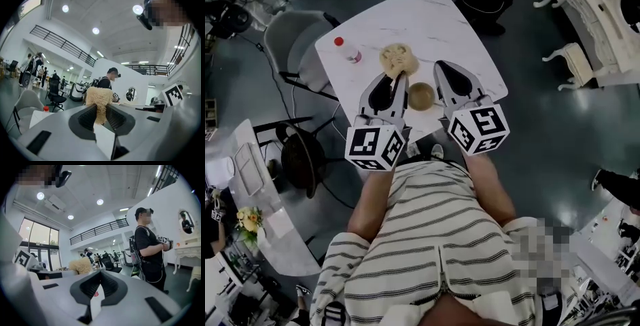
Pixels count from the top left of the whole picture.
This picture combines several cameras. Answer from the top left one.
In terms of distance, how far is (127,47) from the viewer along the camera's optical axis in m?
4.353

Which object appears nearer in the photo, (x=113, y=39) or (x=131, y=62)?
(x=113, y=39)

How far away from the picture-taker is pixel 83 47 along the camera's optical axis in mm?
3569

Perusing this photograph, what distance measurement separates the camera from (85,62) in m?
3.762

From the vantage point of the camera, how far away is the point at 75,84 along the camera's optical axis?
2.688 metres

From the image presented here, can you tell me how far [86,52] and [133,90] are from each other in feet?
14.735

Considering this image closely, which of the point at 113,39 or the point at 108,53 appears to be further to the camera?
the point at 108,53

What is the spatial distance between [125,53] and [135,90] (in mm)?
5386

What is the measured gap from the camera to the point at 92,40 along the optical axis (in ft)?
12.460

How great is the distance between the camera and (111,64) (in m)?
3.020

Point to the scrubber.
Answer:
(98, 100)

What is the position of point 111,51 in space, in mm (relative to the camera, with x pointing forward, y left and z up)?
(5926, -1441, 3939)

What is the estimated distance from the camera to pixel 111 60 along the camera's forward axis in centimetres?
640.9

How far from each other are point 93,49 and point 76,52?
2.284 m

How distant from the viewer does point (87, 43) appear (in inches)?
148.76

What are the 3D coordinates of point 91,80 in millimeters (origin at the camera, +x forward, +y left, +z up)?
(3830, 720, -26)

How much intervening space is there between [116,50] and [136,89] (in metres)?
5.605

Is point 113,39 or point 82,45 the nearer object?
point 82,45
